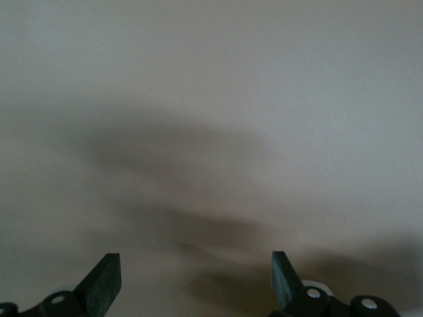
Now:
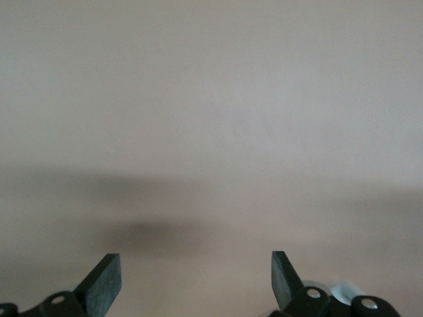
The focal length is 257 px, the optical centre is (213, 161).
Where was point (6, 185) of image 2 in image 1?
[40, 235]
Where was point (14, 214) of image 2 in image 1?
[45, 276]
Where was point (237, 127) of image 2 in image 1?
[403, 221]
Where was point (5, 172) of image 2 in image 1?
[41, 217]
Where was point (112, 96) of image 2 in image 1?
[212, 135]
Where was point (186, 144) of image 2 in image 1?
[311, 232]
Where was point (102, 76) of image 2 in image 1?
[203, 101]
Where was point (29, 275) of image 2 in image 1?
out of view
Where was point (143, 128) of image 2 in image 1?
[251, 194]
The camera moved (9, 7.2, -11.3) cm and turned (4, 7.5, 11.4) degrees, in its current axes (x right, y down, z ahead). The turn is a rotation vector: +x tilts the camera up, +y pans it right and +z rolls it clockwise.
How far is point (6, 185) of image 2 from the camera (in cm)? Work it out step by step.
In image 1: (40, 235)
Lens distortion: small
Without the rotation = (40, 235) rotated by (-4, -7.5, -11.4) degrees = (3, 305)
Disparity in y = 305 - 185 = 120 px
Pixels from centre = 305 - 161 = 144 px
Depth = (focal length · move down - pixels from centre · move ahead) / disparity = (257 · 7.2 - 144 · (-11.3)) / 120 = (1850.4 - (-1627.2)) / 120 = 3477.6 / 120 = 29.0 cm
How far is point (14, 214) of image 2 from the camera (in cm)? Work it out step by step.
In image 1: (45, 276)
Lens distortion: small
Without the rotation = (45, 276) rotated by (-4, -7.5, -11.4) degrees = (17, 351)
Disparity in y = 351 - 214 = 137 px
Pixels from centre = 351 - 161 = 190 px
Depth = (focal length · move down - pixels from centre · move ahead) / disparity = (257 · 7.2 - 190 · (-11.3)) / 137 = (1850.4 - (-2147)) / 137 = 3997.4 / 137 = 29.2 cm
